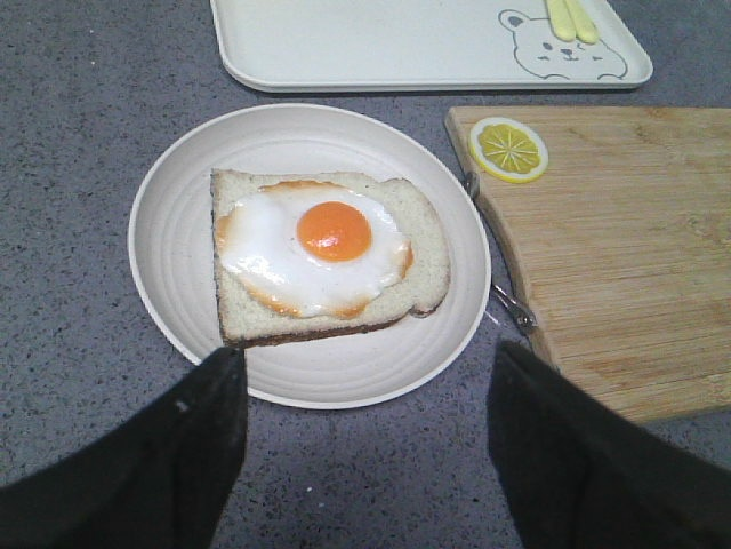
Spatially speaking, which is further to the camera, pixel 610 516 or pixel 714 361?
pixel 714 361

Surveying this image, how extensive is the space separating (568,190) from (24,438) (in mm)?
347

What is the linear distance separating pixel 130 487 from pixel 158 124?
328 mm

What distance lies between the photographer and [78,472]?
70 millimetres

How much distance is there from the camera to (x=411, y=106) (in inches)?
16.68

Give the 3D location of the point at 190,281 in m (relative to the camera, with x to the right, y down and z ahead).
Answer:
(-0.094, 0.017, 0.299)

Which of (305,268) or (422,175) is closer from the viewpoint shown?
(305,268)

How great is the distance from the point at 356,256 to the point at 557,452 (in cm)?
22.7

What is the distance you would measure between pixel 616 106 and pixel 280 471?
37.7 cm

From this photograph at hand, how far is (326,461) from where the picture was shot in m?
0.269

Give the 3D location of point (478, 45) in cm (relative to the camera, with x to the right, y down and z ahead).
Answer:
(9.6, -17.6, 48.5)

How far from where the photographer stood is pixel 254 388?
25.9cm

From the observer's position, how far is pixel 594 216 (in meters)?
0.382

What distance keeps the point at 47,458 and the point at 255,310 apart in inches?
4.28

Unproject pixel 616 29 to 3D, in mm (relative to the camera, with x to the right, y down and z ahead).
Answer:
(236, -207, 533)

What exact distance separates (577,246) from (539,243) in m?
0.027

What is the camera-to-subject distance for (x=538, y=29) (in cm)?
51.7

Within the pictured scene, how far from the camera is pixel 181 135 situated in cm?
36.0

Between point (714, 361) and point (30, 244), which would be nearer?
point (30, 244)

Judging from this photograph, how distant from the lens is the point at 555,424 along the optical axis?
0.279ft

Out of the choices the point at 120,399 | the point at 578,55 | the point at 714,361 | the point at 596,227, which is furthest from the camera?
the point at 578,55

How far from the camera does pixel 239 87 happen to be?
0.395 m

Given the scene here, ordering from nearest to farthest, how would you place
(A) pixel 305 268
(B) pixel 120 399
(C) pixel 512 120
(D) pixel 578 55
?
(B) pixel 120 399 → (A) pixel 305 268 → (C) pixel 512 120 → (D) pixel 578 55
